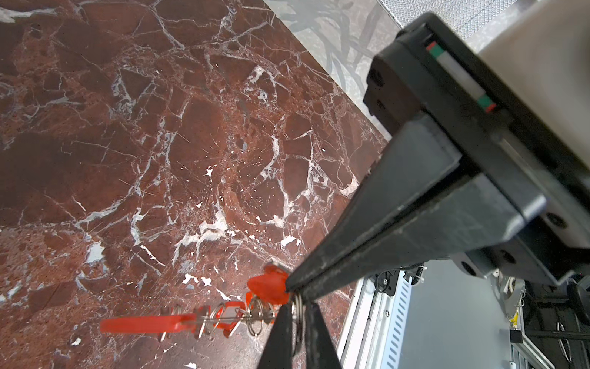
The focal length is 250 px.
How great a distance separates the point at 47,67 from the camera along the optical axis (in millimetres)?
307

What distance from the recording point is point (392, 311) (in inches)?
18.42

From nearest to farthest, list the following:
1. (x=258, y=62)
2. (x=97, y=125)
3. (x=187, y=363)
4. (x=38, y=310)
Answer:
(x=38, y=310) → (x=187, y=363) → (x=97, y=125) → (x=258, y=62)

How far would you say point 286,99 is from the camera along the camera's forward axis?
1.673ft

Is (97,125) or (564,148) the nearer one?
(564,148)

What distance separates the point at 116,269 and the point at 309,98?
0.442m

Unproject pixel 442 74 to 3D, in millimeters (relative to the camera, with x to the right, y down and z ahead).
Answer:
(51, -35, 84)

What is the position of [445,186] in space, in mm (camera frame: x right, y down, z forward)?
(54, 1, 88)

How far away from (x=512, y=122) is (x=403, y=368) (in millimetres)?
493

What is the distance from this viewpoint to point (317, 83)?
58.1 cm

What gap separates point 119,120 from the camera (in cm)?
33.2

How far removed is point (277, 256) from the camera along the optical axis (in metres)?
0.388

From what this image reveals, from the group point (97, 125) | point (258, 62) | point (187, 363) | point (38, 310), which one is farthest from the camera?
point (258, 62)

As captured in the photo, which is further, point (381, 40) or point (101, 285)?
point (381, 40)

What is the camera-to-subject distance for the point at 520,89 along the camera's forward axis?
7.7 centimetres

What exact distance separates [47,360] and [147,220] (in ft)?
0.459

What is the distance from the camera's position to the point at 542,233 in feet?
0.295

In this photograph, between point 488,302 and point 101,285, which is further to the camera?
point 488,302

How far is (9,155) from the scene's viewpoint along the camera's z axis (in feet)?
0.871

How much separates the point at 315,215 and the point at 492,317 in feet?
1.883

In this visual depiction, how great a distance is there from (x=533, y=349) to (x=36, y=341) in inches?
40.11

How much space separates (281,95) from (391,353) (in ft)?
1.607

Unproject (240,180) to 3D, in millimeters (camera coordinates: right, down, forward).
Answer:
(-85, -6, 397)
